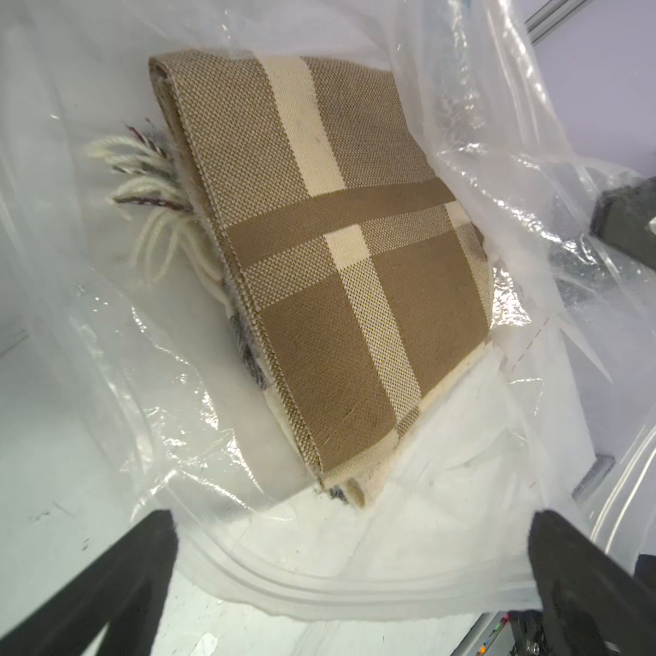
Q1. How much should the hand move in the plane normal to the approach direction to point right at the folded tan plaid scarf at (x=324, y=256)?
A1. 2.1 centimeters to the left, 2.4 centimeters up

Q2. Camera distance of the folded tan plaid scarf at (x=324, y=256)?
A2. 21.4 centimeters

